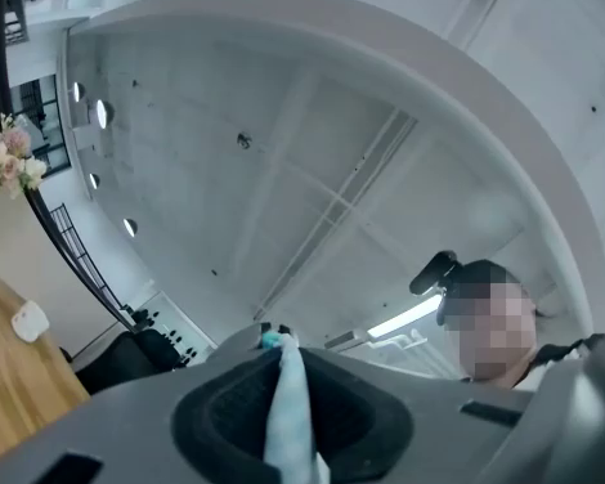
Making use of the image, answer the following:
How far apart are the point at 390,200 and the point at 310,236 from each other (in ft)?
4.067

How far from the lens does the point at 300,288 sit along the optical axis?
364.9cm

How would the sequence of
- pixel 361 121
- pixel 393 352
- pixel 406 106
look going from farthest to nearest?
1. pixel 393 352
2. pixel 361 121
3. pixel 406 106

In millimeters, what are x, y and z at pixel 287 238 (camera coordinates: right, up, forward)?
(-248, 56, 3243)

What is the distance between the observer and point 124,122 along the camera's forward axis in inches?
131.62

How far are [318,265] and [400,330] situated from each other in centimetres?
154.5

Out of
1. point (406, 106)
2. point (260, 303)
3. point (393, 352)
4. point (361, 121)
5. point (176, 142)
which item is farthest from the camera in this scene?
point (260, 303)

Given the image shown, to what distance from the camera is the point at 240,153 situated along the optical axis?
2849 mm

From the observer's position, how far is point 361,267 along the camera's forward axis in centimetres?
282.0

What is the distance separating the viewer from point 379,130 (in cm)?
189.3

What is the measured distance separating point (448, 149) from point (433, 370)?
2842 mm

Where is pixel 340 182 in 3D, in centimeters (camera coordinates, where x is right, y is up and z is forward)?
(48.2, 75.6, 239.7)

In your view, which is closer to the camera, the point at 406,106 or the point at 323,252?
the point at 406,106

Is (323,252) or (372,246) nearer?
(372,246)

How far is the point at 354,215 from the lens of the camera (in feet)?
7.969

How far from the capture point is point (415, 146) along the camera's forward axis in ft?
5.807

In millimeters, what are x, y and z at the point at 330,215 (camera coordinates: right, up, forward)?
(376, 359, 2617)

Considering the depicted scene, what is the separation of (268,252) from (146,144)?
3.939 metres

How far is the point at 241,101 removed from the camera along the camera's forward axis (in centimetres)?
239.2

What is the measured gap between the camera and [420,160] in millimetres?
1844

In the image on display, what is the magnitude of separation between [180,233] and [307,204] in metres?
3.855

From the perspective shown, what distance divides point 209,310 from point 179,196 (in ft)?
10.261

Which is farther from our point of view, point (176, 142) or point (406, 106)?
point (176, 142)
